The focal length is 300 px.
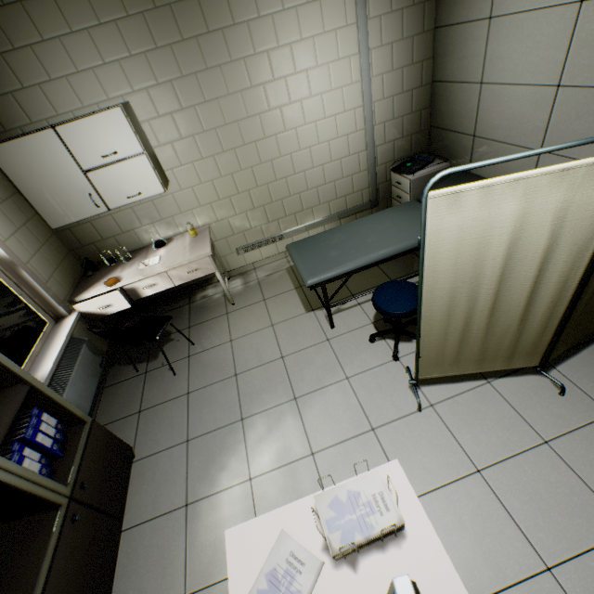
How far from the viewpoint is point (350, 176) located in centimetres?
400

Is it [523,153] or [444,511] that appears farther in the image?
[444,511]

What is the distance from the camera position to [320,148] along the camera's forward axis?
12.1 ft

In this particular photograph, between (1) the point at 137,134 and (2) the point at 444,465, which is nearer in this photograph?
(2) the point at 444,465

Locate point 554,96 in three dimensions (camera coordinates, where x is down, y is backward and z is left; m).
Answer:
(-1.61, -2.38, -2.07)

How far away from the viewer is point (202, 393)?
2934 mm

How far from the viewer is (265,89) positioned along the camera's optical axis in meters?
3.18

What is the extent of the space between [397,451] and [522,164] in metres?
2.87

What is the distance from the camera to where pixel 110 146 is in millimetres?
2758

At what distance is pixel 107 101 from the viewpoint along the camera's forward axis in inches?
114

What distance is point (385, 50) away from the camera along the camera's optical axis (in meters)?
3.27

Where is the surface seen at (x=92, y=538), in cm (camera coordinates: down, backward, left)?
(151, -186, 128)

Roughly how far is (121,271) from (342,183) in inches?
117

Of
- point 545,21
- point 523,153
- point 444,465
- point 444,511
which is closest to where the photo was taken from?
point 523,153

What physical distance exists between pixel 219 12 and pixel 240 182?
1.52 metres

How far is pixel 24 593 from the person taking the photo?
4.90 ft

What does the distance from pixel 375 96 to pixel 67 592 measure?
16.1 ft

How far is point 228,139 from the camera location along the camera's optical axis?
336 cm

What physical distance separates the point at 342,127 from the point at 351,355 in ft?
8.93

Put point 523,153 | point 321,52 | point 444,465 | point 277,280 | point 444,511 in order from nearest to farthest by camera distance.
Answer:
point 523,153, point 444,511, point 444,465, point 321,52, point 277,280

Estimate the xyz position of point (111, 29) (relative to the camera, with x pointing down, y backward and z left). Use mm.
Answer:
(-2363, -2621, 1634)

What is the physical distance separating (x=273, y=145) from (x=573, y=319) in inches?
128
